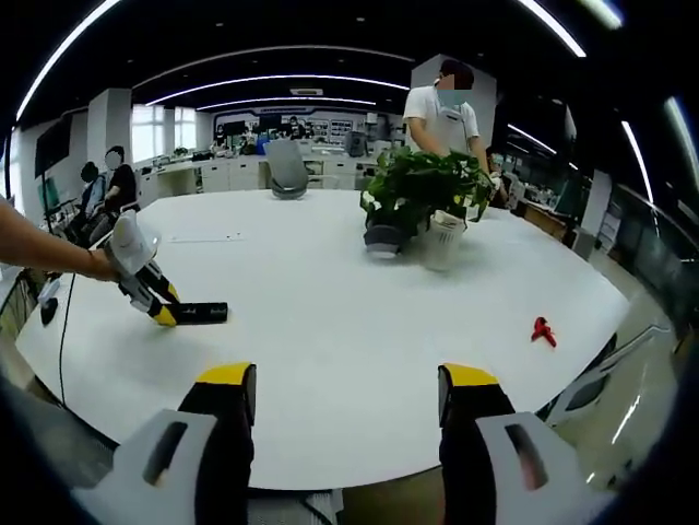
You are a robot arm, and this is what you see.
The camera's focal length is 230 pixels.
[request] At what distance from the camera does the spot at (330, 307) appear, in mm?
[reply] 392 mm
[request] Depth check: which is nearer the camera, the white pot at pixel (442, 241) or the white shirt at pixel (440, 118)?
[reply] the white pot
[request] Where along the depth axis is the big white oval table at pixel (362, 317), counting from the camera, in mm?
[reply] 378 mm
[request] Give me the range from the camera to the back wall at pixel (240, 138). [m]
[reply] 3.878 m
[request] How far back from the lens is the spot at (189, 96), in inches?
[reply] 127.1 in
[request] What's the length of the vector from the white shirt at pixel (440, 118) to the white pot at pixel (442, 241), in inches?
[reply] 37.7 in
